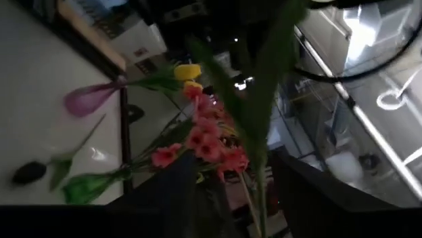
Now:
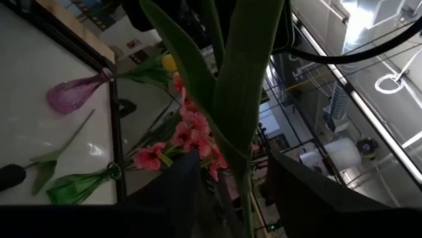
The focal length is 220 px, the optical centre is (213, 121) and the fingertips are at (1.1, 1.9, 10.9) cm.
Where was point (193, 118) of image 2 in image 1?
[206, 123]
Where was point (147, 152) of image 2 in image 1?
[165, 152]
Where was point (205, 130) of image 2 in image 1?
[216, 134]
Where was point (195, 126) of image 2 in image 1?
[207, 130]
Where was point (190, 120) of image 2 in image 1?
[203, 125]
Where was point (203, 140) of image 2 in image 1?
[214, 143]
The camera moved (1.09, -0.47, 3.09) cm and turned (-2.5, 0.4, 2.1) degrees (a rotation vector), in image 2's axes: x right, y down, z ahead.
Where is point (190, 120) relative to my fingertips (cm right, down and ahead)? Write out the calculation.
Match in image 1: (203, 125)
Lens distortion: small, but the parallax is too slight for a reliable depth
Estimated depth ≈ 25.5 cm
Right of the camera = (x − centre x) × depth ÷ focal length = (190 − 213) × 25.5 ÷ 220 = -2.7 cm
Down from the camera = (y − centre y) × depth ÷ focal length = (120 − 121) × 25.5 ÷ 220 = -0.1 cm
From the fingertips = (right, down, depth) − fingertips = (-2.7, -0.1, 25.5) − (1.1, 1.9, 10.9) = (-3.8, -2.0, 14.6) cm
Between the fingers? no
